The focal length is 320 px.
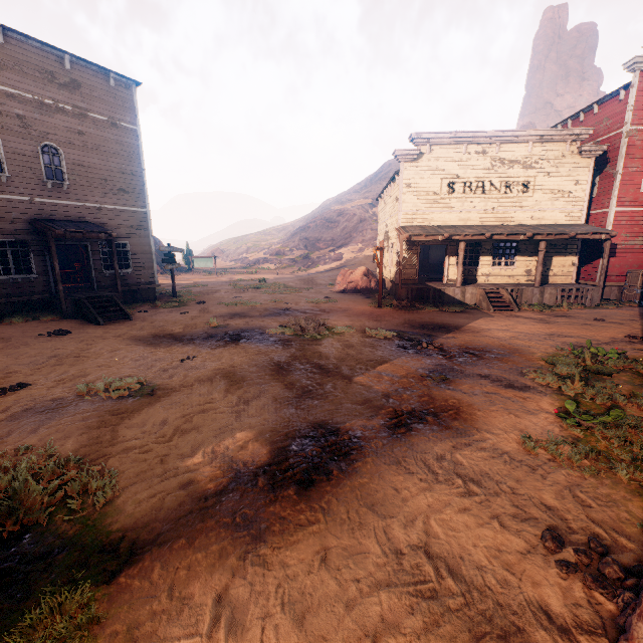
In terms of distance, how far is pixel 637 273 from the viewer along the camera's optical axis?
1702 cm

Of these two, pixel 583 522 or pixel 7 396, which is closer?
pixel 583 522

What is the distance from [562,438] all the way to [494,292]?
43.8 feet

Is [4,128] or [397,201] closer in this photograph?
[4,128]

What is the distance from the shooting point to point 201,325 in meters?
12.8

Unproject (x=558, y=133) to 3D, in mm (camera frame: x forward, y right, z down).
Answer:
(16531, 12166, -9686)

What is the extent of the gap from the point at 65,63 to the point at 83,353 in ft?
43.8

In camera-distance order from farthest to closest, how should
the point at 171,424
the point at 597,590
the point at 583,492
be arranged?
1. the point at 171,424
2. the point at 583,492
3. the point at 597,590

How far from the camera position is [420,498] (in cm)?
388

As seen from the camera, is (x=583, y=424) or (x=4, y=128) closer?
(x=583, y=424)

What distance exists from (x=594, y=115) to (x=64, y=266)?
33115 mm

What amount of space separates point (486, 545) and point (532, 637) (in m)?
0.78

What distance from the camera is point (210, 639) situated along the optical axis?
250 cm

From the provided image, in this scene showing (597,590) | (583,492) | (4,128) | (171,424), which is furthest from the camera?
(4,128)

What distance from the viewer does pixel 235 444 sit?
501 cm

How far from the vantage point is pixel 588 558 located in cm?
308

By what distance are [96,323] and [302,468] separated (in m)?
12.4

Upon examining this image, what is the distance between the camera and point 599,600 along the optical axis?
109 inches

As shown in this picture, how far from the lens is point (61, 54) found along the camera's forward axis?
13.7 meters

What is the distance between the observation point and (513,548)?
324cm

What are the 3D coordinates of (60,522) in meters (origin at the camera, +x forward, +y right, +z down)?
(3.59, -2.91, 2.25)

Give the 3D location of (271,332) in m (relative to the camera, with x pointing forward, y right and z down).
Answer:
(11.25, -1.74, 0.37)

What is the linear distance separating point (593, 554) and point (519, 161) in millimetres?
19424
